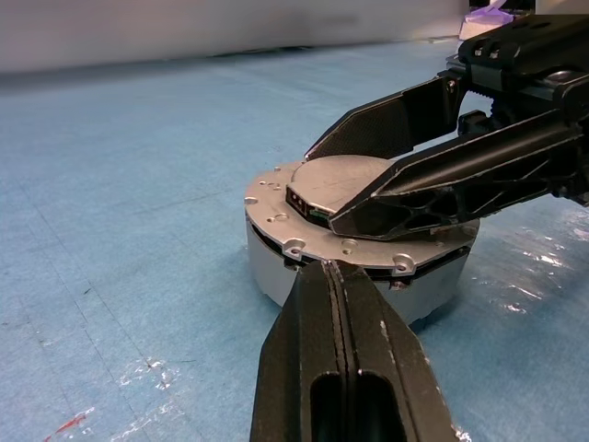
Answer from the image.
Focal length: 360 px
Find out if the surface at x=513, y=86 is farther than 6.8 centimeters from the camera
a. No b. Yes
b
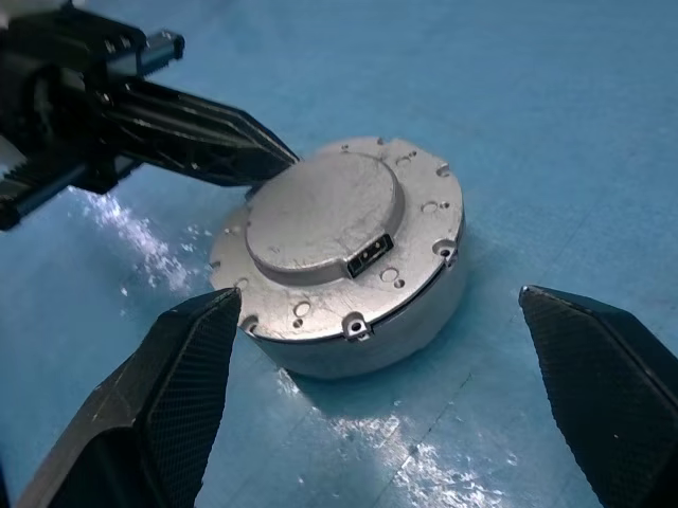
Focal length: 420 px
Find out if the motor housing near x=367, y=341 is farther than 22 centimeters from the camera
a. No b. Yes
a
